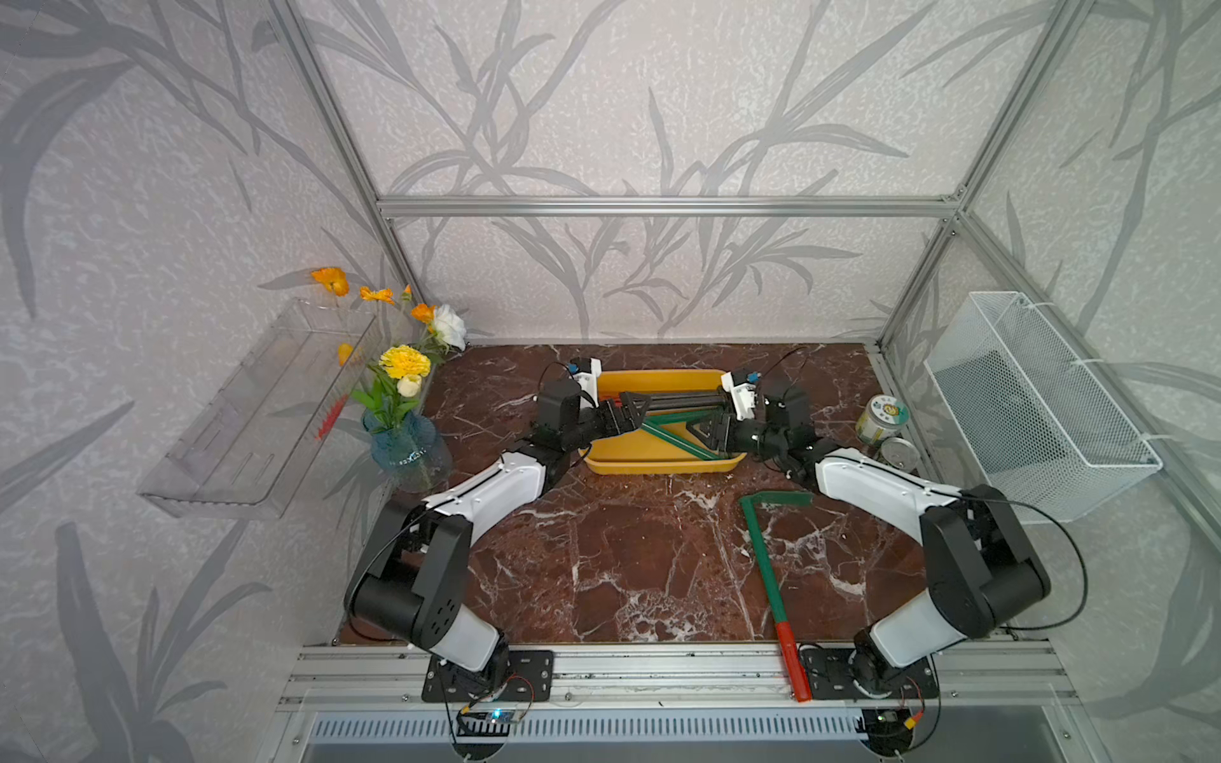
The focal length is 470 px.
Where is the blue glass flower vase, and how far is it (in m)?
(409, 452), 0.881 m
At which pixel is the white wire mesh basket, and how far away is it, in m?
(1066, 460), 0.608 m
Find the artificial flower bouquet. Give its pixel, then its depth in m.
(406, 360), 0.772 m
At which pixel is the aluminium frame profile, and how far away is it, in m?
(1188, 481), 0.563 m
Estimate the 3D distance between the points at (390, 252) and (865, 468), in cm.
101.5
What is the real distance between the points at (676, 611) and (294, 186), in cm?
95.9
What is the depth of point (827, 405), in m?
1.104
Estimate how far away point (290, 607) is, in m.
0.756
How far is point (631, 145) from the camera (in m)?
0.893
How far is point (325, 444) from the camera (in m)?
0.662
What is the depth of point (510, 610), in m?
0.821
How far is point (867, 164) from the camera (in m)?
0.924
